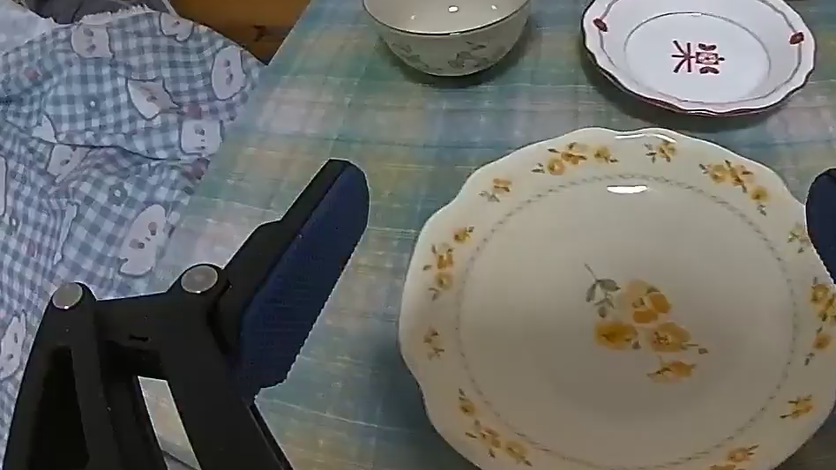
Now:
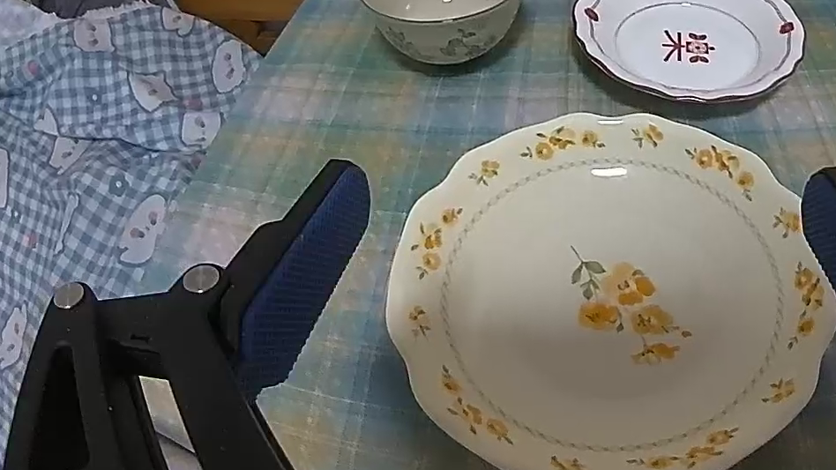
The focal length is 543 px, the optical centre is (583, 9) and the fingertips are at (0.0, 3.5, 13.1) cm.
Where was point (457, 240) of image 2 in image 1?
[469, 259]
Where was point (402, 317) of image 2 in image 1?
[416, 340]
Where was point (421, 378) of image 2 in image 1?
[437, 402]
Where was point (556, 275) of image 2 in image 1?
[570, 293]
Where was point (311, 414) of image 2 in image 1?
[323, 437]
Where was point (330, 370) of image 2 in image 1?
[341, 392]
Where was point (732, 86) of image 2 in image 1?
[743, 99]
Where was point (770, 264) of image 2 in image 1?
[785, 279]
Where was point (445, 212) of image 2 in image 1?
[457, 231]
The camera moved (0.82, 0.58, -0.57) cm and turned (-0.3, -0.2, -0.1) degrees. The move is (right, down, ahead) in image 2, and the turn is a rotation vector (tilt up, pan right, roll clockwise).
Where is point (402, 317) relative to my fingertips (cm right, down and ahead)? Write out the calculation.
Match in image 1: (416, 340)
Lens distortion: too large to triangulate
Estimated depth ~ 20.8 cm
Right of the camera ~ -8.2 cm
Down from the camera ~ 14.0 cm
Offset = (right, down, depth) - fingertips = (-8.2, 14.0, 20.8) - (0.0, 3.5, 13.1) = (-8.2, 10.5, 7.7) cm
Would the fingertips close on that exact spot? no
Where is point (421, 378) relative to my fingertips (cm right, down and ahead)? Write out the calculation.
Match in image 1: (437, 402)
Lens distortion: too large to triangulate
Estimated depth ~ 18.4 cm
Right of the camera ~ -6.9 cm
Down from the camera ~ 15.6 cm
Offset = (right, down, depth) - fingertips = (-6.9, 15.6, 18.4) - (0.0, 3.5, 13.1) = (-6.9, 12.1, 5.3) cm
Would the fingertips close on that exact spot? no
